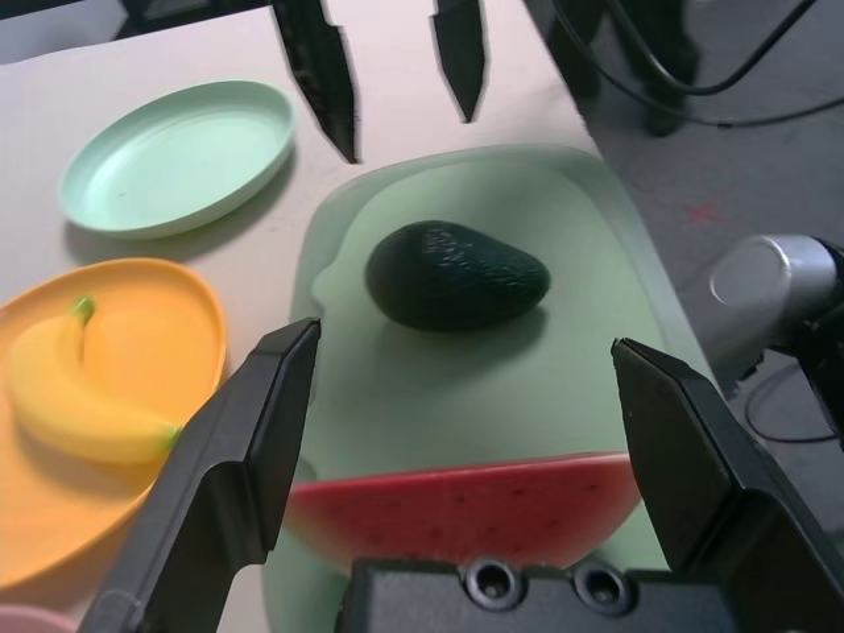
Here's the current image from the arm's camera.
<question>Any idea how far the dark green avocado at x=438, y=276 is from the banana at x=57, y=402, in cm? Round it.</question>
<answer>About 21 centimetres</answer>
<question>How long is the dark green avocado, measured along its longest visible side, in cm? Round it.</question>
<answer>About 8 centimetres</answer>
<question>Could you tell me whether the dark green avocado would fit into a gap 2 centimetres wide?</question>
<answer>No</answer>
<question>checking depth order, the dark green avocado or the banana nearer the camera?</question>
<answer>The dark green avocado</answer>
